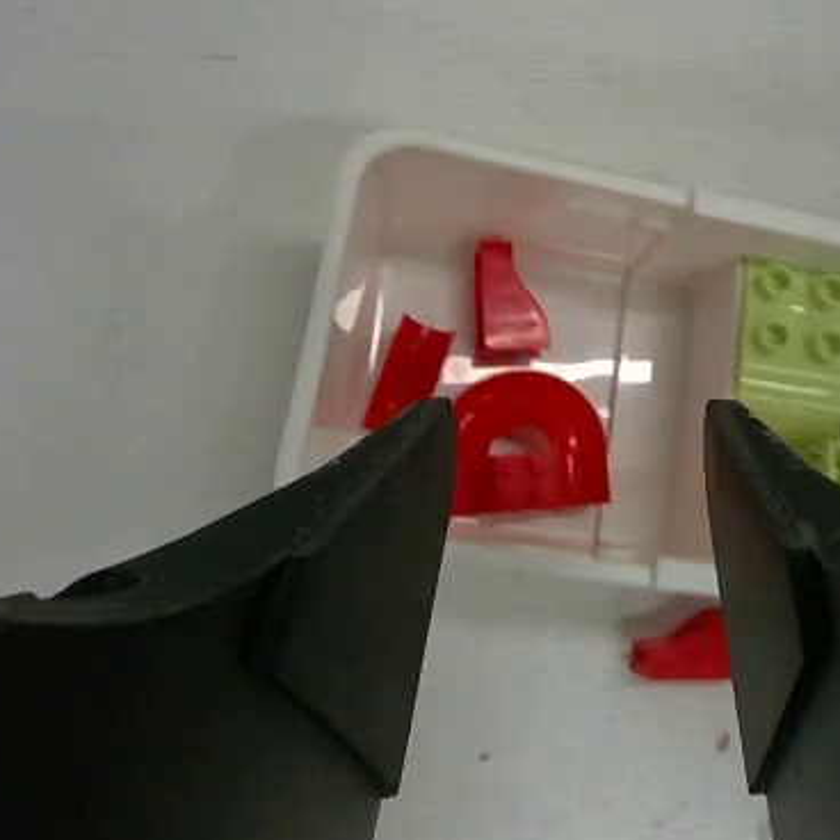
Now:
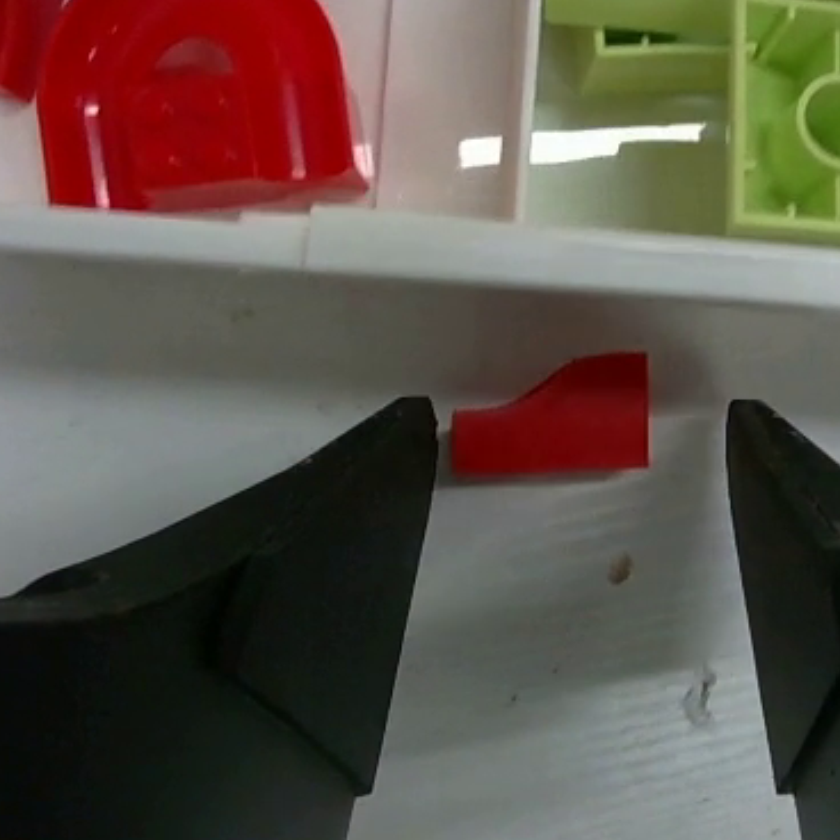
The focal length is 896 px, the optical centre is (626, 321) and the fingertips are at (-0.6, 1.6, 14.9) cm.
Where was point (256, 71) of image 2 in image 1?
[554, 448]
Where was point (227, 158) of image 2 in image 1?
[533, 495]
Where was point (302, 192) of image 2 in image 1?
[570, 518]
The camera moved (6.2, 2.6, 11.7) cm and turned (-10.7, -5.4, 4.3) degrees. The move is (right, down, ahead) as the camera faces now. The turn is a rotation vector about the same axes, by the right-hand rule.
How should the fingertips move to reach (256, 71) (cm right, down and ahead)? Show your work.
Match in image 1: (554, 448)
Lens distortion: small
Corrected for the turn = (554, 448) rotated by (10.7, 5.4, -4.3) degrees = (642, 282)
Parallax in x = 642 - 256 = 386 px
Pixels from centre = 642 - 626 = 16 px
Depth = (focal length * move right - pixels from centre * move ahead) / parallax = (896 * 6.2 - 16 * 11.7) / 386 = (5555.2 - 187.2) / 386 = 5368 / 386 = 13.9 cm
Right of the camera = (x - centre x) * depth / focal length = (256 - 626) * 13.9 / 896 = -5.7 cm
Down from the camera = (y - centre y) * depth / focal length = (71 - 321) * 13.9 / 896 = -3.9 cm
Offset = (right, down, depth) - fingertips = (-5.7, -3.9, 13.9) - (-0.6, 1.6, 14.9) = (-5.1, -5.5, -1.0) cm
Between the fingers? no
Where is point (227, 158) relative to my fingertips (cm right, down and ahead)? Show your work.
Match in image 1: (533, 495)
Lens distortion: small
Corrected for the turn = (533, 495) rotated by (10.7, 5.4, -4.3) degrees = (626, 328)
Parallax in x = 626 - 227 = 399 px
Pixels from centre = 626 - 626 = 0 px
Depth = (focal length * move right - pixels from centre * move ahead) / parallax = (896 * 6.2 - 0 * 11.7) / 399 = (5555.2 - 0) / 399 = 5555.2 / 399 = 13.9 cm
Right of the camera = (x - centre x) * depth / focal length = (227 - 626) * 13.9 / 896 = -6.2 cm
Down from the camera = (y - centre y) * depth / focal length = (158 - 321) * 13.9 / 896 = -2.5 cm
Offset = (right, down, depth) - fingertips = (-6.2, -2.5, 13.9) - (-0.6, 1.6, 14.9) = (-5.6, -4.1, -1.0) cm
Between the fingers? no
